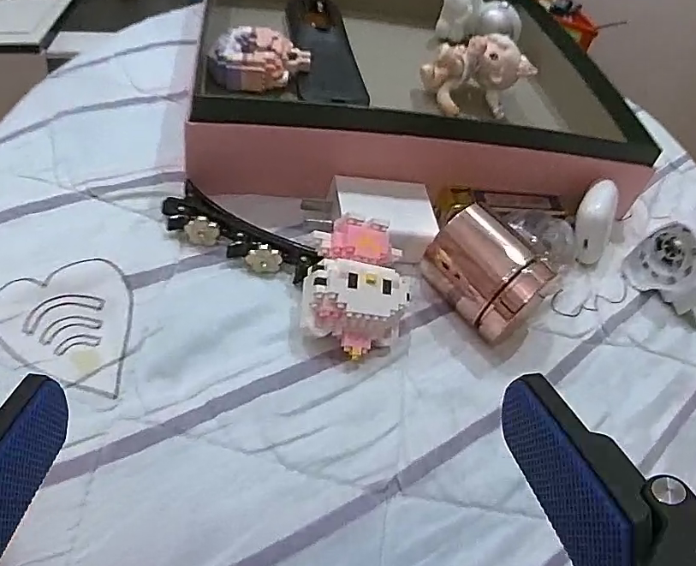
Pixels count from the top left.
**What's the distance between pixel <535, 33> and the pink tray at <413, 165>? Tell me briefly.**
Around 9.7 inches, point to point.

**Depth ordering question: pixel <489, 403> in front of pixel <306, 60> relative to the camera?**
yep

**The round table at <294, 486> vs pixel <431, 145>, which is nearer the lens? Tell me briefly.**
Closer: the round table at <294, 486>

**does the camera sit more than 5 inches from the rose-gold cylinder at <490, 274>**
yep

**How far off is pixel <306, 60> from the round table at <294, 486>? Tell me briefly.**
Around 9.8 inches.

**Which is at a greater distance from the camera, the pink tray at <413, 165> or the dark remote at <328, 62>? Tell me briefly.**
My answer is the dark remote.

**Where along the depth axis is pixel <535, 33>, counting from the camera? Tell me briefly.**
It's 15.8 inches away.

